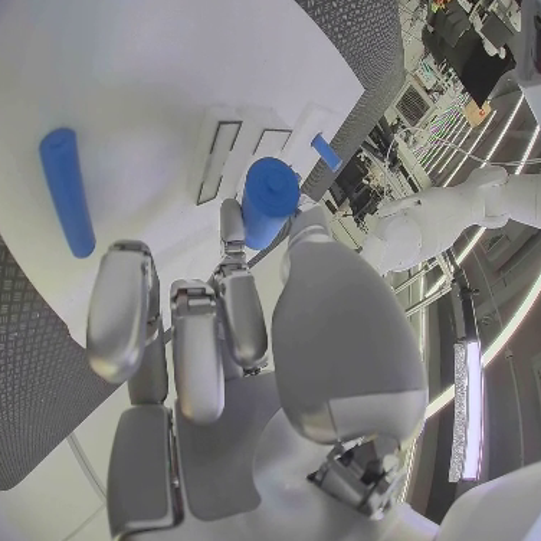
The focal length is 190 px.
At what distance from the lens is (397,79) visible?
30.2cm

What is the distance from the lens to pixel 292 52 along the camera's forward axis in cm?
9.5

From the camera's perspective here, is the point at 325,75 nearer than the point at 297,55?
No

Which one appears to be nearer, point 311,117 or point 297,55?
point 297,55

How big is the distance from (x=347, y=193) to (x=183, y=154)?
201.1 centimetres

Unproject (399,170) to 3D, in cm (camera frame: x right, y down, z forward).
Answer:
(50.8, -31.1, 62.1)

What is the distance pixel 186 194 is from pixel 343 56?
0.178 metres

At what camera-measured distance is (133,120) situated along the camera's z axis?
0.061 m

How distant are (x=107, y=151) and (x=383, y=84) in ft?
1.405

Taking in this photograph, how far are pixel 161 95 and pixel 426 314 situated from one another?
99.96 inches

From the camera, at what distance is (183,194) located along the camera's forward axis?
0.125m

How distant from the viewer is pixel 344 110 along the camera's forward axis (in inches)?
8.90

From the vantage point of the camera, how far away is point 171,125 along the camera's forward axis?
80mm

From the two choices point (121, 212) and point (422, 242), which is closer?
point (121, 212)

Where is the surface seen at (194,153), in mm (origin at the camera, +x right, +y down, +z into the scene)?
(-47, -57, 105)

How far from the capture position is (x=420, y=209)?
287 mm

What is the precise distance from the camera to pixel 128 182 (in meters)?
0.081
